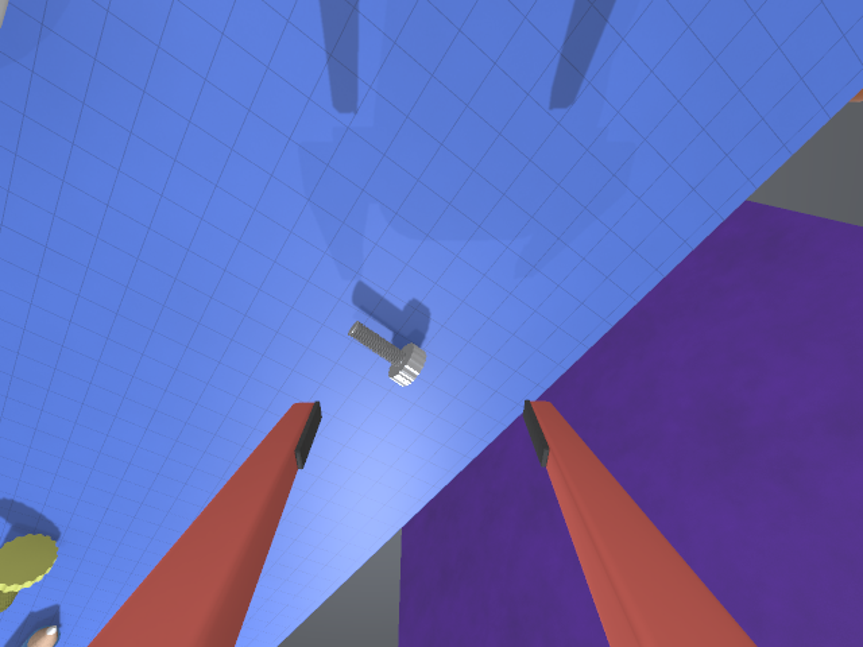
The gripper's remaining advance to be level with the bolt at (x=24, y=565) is 46 millimetres.
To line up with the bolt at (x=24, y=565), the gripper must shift left.
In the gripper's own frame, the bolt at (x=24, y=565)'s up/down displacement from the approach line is 148 millimetres down.
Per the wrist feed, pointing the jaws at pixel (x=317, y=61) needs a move up.
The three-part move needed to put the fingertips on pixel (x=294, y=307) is 58 millimetres left, 9 millimetres up and 61 millimetres forward.
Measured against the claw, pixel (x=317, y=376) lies left.
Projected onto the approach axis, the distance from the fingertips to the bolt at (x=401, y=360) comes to 50 millimetres.
